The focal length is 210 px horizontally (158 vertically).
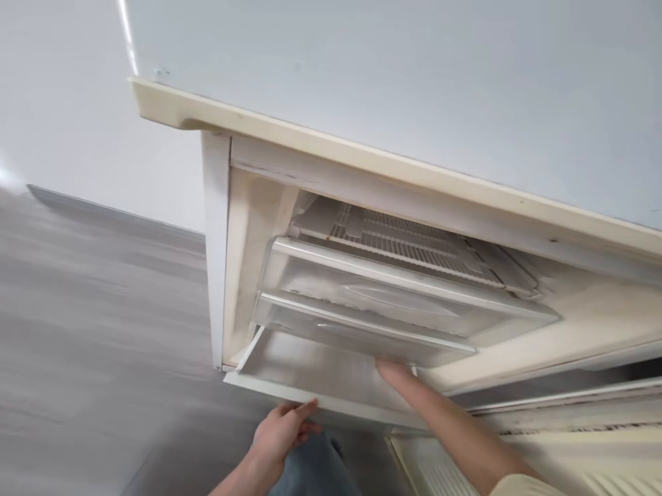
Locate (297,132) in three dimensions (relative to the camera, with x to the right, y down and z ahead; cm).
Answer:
(-1.4, -6.5, 9.1)

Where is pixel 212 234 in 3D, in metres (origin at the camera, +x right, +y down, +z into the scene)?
(-0.122, -0.019, 0.216)

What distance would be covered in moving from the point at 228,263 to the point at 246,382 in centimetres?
30.4

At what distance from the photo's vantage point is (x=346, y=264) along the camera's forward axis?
0.849 ft

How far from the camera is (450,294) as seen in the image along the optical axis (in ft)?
0.896

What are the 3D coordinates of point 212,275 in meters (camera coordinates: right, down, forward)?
(-0.152, 0.046, 0.267)

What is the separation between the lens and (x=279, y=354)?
1.915 ft

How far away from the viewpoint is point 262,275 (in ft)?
1.040

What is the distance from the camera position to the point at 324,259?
0.258m

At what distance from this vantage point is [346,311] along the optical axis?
0.334 meters

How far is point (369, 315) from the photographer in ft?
1.089

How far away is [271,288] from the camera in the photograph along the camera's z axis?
0.342 m

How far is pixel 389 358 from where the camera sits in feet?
1.515

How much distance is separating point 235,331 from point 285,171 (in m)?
0.408
